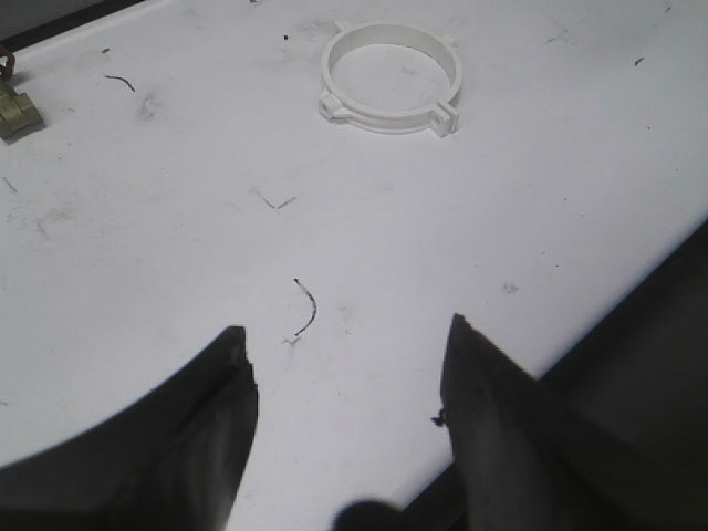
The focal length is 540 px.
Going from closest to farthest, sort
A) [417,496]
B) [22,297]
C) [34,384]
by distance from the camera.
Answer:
[417,496], [34,384], [22,297]

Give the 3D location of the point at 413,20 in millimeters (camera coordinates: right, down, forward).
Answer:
(57, -217, 536)

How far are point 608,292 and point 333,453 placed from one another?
221 millimetres

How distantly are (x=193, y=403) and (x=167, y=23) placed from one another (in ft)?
1.675

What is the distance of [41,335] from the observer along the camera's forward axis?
34.8 cm

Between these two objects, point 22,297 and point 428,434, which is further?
point 22,297

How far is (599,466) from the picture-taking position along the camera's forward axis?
0.069 m

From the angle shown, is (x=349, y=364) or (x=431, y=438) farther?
(x=349, y=364)

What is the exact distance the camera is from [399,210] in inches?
16.28

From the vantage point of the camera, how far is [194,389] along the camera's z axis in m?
0.089

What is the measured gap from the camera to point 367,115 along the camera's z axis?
44.8 centimetres

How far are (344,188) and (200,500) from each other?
34.7 cm

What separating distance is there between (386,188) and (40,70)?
12.61 inches

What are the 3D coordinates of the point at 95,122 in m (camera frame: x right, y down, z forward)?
(-0.211, -0.097, 0.446)

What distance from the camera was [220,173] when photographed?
0.424 m

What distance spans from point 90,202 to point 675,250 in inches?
17.12

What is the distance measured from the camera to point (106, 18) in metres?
0.513

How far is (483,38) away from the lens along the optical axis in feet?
1.727

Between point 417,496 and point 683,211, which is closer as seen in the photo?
point 417,496

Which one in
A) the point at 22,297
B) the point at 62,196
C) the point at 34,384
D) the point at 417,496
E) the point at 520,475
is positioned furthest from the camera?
the point at 62,196

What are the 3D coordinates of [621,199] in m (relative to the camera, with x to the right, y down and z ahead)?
(0.209, -0.032, 0.429)

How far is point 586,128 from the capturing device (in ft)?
1.535

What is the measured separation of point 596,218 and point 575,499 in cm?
38.7
